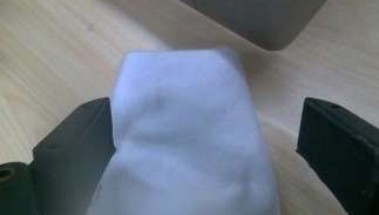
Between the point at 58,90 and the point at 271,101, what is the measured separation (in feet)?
0.463

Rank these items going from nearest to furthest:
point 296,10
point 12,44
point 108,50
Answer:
point 296,10 → point 108,50 → point 12,44

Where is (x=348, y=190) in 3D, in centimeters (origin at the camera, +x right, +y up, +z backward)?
(4.5, -2.4, -7.5)

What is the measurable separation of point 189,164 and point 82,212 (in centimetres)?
5.3

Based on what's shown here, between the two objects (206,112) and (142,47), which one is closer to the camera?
(206,112)

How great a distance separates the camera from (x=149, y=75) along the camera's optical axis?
0.473 feet

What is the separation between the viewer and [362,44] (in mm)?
133

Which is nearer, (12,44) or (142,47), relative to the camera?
(142,47)

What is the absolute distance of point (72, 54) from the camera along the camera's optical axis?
0.179 metres

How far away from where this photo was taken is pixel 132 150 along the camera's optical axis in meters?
0.126

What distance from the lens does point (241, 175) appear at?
10.8 cm

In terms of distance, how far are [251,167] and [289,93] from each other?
0.050 m

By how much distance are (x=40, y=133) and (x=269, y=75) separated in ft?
0.507

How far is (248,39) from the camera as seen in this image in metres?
0.144

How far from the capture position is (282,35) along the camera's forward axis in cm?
12.0

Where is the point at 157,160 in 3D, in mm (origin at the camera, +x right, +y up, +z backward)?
(-15, -25, -121)

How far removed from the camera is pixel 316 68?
0.136m

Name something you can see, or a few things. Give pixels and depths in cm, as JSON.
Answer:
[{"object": "folded white cloth", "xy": [186, 132], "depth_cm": 12.4}]
